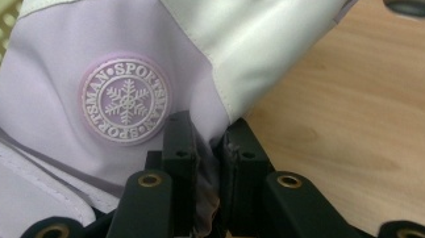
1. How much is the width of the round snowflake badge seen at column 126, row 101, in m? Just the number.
0.028
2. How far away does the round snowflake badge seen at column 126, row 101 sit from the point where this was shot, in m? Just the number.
0.093
